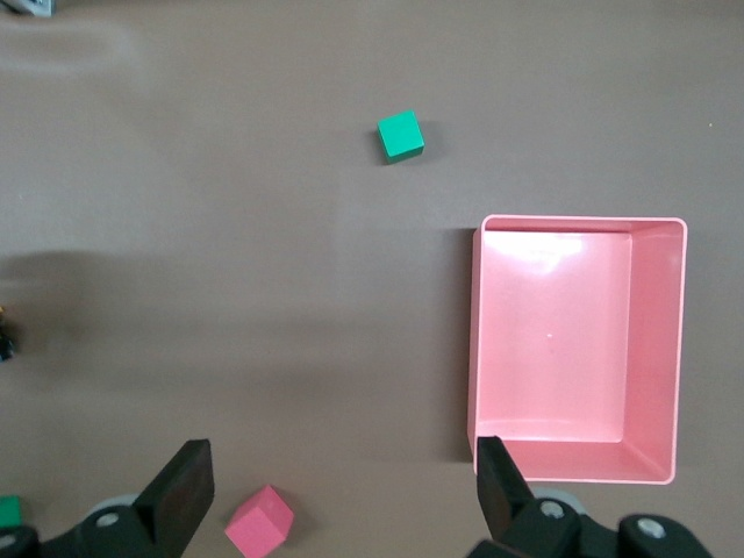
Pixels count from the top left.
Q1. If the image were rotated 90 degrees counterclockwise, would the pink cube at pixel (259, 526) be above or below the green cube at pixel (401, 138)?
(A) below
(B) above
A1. (A) below

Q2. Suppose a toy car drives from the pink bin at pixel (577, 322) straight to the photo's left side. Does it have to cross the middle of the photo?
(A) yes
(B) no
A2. (A) yes

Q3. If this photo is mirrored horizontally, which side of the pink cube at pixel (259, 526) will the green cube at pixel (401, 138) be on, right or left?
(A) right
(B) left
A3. (B) left

